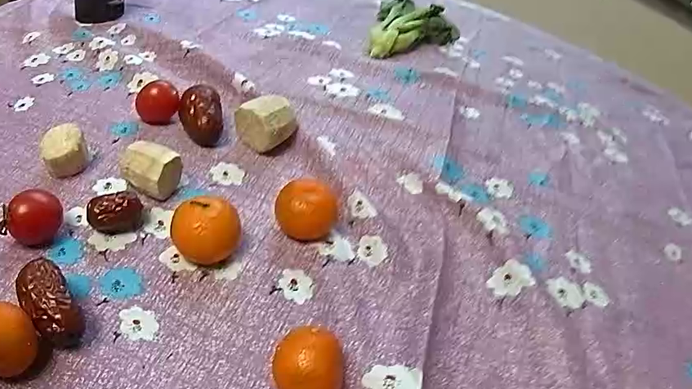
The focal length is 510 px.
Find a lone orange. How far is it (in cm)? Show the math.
Position in the image: (307, 367)
Opposite edges: (271, 364), (345, 369)
Apparent size = sqrt((345 - 271)**2 + (369 - 364)**2) = 74 px
Physical size ~ 2.9 cm
Distance from the camera = focal length * physical size / apparent size = 510 * 2.9 / 74 = 20.0 cm
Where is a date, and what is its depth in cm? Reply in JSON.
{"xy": [50, 301], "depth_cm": 18.7}
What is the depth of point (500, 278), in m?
0.279
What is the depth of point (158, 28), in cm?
43.9
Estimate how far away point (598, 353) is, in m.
0.263
